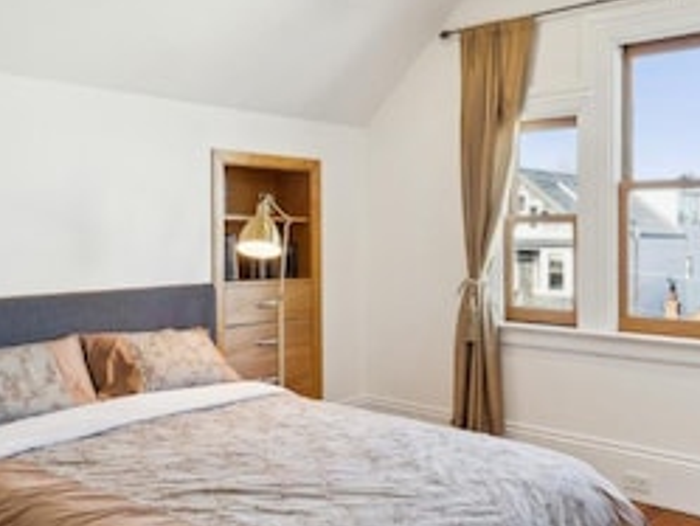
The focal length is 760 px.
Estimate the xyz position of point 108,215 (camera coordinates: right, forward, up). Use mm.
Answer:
(-1213, 3855, 244)

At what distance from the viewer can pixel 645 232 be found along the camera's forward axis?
3977 millimetres

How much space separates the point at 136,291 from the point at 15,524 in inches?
69.3

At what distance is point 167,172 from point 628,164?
2.48m

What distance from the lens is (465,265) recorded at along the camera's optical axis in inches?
183

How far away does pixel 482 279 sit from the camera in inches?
175

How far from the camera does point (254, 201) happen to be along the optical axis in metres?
4.98

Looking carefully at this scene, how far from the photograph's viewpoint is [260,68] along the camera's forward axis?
4.24m

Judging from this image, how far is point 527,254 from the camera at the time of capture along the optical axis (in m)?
4.49

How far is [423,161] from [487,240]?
75cm

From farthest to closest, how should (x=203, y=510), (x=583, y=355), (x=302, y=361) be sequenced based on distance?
(x=302, y=361) > (x=583, y=355) > (x=203, y=510)

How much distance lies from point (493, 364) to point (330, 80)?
1958 millimetres

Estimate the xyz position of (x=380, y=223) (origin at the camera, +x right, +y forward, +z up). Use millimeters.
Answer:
(215, 5148, 271)

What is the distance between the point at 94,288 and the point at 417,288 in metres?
2.04

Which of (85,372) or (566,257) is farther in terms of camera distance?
(566,257)

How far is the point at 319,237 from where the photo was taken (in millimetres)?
4915

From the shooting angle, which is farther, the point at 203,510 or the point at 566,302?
the point at 566,302

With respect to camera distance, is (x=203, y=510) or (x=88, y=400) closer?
(x=203, y=510)

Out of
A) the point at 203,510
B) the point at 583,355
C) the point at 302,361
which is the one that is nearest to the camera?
the point at 203,510

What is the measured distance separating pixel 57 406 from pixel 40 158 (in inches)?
47.3

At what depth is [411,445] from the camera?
2.75 meters

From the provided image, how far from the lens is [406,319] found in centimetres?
501

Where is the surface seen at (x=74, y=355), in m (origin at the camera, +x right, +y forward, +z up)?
(-1.21, 3.38, -0.40)
